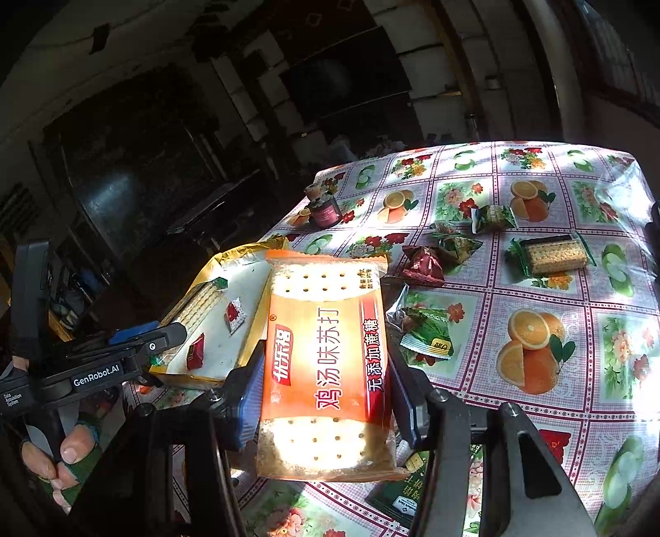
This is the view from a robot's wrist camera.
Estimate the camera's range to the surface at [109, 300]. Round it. around 6 feet
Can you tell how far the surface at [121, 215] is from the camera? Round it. around 7 feet
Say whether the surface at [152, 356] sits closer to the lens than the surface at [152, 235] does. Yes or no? yes
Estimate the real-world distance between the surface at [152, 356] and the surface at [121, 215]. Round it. around 10 feet
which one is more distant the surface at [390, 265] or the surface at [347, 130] the surface at [347, 130]
